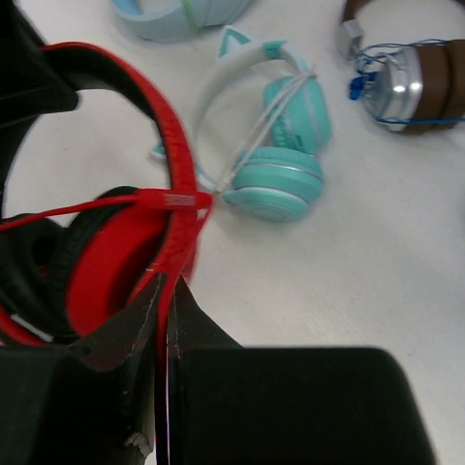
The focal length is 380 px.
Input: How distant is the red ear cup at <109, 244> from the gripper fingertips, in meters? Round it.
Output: 0.05m
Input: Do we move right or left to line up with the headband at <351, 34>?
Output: Right
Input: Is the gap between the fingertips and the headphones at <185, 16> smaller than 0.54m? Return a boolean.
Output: True
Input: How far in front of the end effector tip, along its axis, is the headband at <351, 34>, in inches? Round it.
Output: 13in
